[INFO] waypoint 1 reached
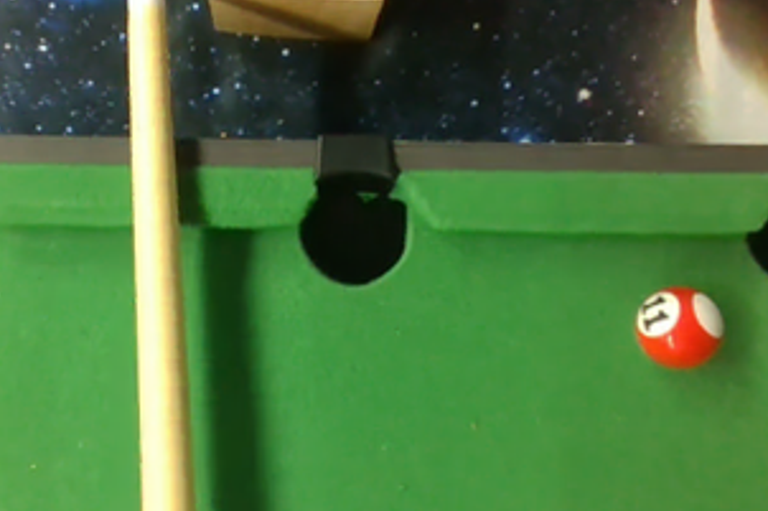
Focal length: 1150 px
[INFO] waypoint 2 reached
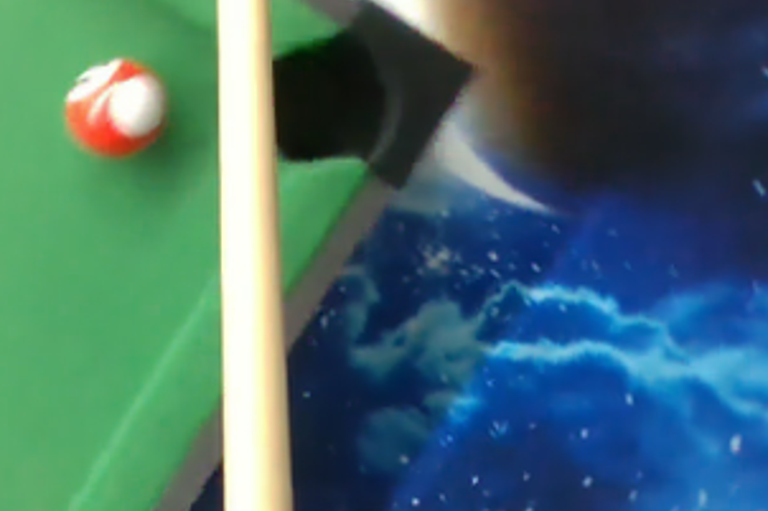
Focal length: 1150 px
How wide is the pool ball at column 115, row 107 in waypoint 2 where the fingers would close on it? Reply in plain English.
Edge to edge, the pool ball at column 115, row 107 in waypoint 2 spans 2.7 cm.
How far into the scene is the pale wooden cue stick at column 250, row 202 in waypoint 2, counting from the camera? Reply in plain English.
From the lens, the pale wooden cue stick at column 250, row 202 in waypoint 2 is about 18.4 cm away.
